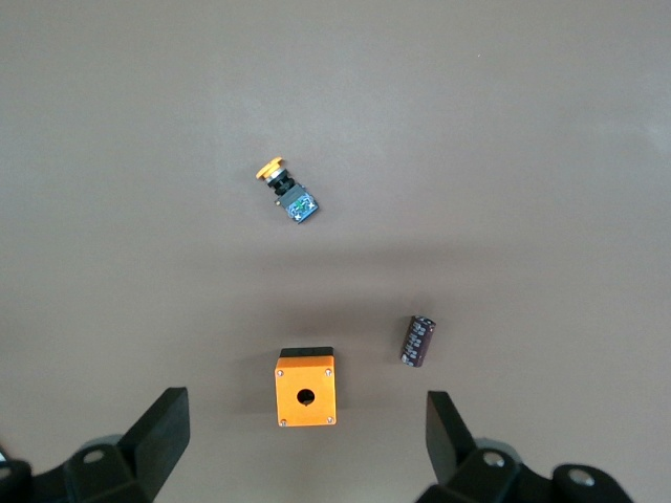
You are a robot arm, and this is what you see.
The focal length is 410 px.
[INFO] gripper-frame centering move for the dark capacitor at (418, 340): right 11.9 centimeters and down 9.4 centimeters
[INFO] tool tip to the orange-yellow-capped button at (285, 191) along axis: 33.9 centimeters
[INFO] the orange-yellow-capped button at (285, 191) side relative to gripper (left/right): left
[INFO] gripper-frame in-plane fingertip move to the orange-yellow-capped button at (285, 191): left 4.9 centimeters and up 9.6 centimeters
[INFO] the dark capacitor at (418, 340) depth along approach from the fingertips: 35.2 centimeters
